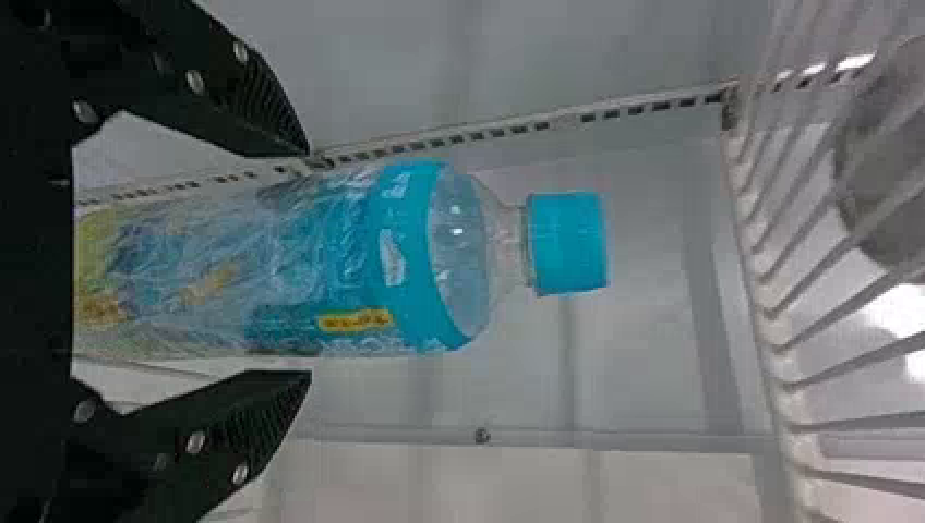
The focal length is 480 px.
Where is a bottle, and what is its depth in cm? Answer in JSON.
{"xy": [354, 262], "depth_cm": 13.0}
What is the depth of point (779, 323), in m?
0.216
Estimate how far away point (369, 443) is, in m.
0.284
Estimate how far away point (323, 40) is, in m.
0.240
